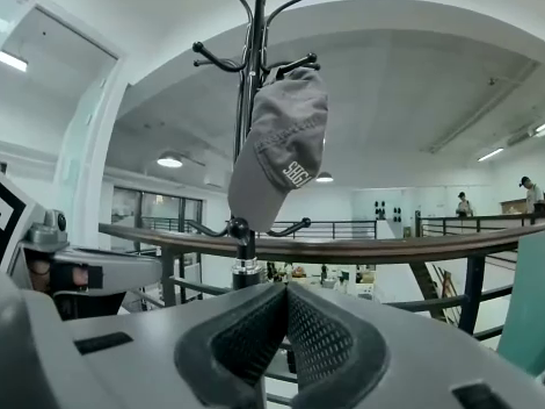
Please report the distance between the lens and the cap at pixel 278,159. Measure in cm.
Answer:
From the viewpoint of this photo, the cap at pixel 278,159 is 23.7 centimetres away.
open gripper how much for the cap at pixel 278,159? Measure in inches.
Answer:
Measured across, the cap at pixel 278,159 comes to 4.3 inches.
